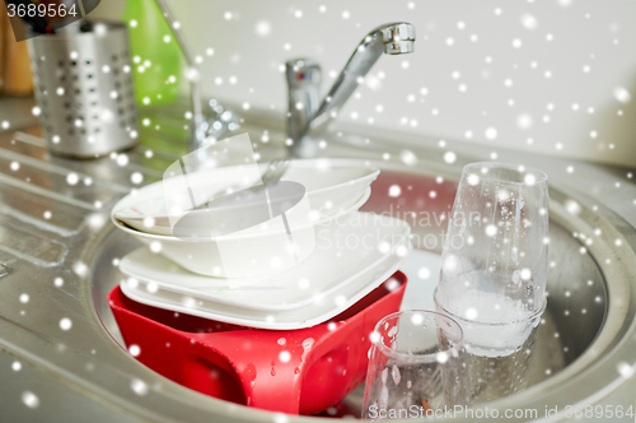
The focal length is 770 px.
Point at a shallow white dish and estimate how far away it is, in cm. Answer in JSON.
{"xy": [283, 289], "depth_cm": 51.2}
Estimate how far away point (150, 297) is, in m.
0.518
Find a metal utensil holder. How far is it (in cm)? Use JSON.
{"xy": [85, 89], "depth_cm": 77.3}
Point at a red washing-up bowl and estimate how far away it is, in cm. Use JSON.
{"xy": [261, 353], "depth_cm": 48.0}
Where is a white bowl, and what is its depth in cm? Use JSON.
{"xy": [311, 175], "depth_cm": 62.5}
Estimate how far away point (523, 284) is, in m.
0.530
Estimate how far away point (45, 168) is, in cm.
78.6
